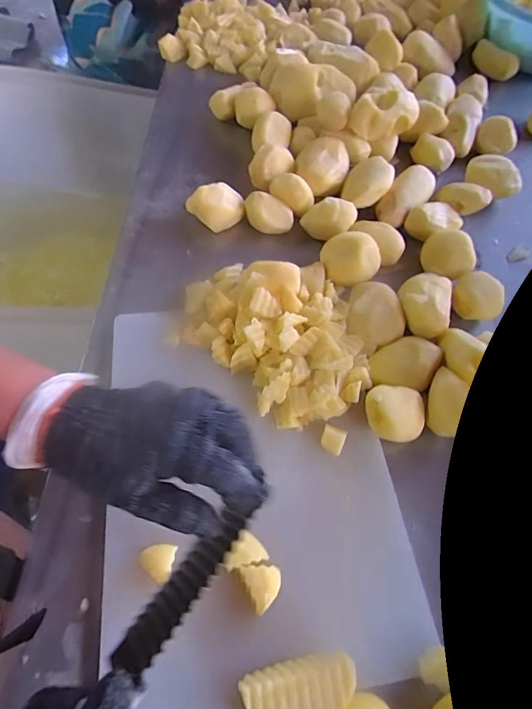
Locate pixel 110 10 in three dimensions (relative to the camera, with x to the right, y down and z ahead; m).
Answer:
(-0.337, -0.747, 0.870)

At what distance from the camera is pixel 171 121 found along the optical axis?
642 mm

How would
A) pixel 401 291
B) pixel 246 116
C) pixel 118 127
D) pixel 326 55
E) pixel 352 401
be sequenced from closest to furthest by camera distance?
pixel 352 401
pixel 401 291
pixel 246 116
pixel 326 55
pixel 118 127

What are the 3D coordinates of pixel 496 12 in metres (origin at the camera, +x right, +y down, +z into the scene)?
(0.418, -0.621, 0.729)

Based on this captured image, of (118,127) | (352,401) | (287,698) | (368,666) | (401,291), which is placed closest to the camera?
(287,698)

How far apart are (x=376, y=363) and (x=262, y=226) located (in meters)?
0.230

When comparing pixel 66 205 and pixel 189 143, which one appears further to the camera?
pixel 66 205

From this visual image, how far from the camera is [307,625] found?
1.003ft

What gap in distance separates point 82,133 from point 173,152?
639 mm

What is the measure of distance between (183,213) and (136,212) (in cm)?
6.2

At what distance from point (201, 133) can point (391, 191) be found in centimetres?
31.4

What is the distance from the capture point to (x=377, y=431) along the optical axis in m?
0.384

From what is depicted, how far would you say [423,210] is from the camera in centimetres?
51.5

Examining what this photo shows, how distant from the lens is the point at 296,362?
400mm

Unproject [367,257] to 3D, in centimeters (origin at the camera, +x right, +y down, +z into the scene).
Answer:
(11.6, -11.0, 45.6)

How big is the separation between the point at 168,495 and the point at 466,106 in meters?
0.722

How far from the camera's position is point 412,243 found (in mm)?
530

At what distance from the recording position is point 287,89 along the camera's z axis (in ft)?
2.021

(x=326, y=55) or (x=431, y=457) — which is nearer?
(x=431, y=457)

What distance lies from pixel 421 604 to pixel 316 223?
0.416m

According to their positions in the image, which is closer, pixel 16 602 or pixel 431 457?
pixel 16 602

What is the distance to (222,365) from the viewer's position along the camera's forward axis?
0.414 meters

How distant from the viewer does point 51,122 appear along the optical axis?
3.473 ft
